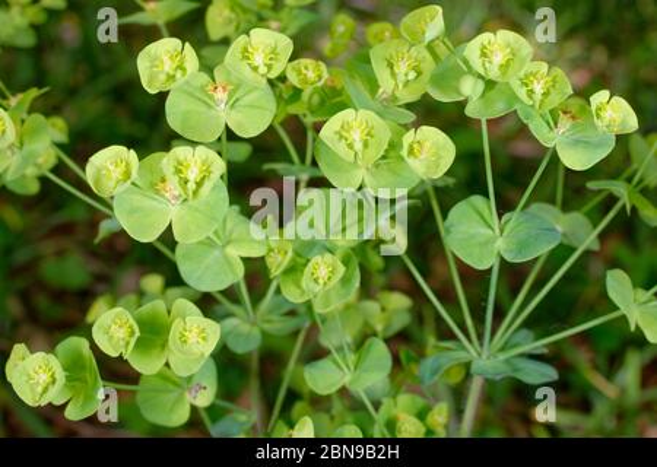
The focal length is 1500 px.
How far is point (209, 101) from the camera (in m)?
0.344
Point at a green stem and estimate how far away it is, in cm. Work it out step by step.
Pixel: (453, 267)
Edges: (428, 183), (478, 349)
Size in the image = √((478 - 428)² + (349 - 183)²) = 173 px
True size ≈ 4.3 cm
Depth = focal length · true size / size in the image = 1500 · 4.3 / 173 = 37.3 cm
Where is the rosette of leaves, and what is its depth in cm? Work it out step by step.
Pixel: (492, 244)
Edges: (446, 229), (559, 241)
Size in the image = √((559 - 446)² + (241 - 229)²) = 114 px
True size ≈ 2.7 cm
Depth = focal length · true size / size in the image = 1500 · 2.7 / 114 = 35.5 cm
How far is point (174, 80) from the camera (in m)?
0.343
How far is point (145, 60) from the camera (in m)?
0.345
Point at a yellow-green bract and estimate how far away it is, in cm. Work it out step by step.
Pixel: (174, 196)
Edges: (118, 221), (225, 168)
Size in the image = √((225 - 118)² + (221 - 168)²) = 119 px
True size ≈ 2.7 cm
Depth = focal length · true size / size in the image = 1500 · 2.7 / 119 = 34.0 cm
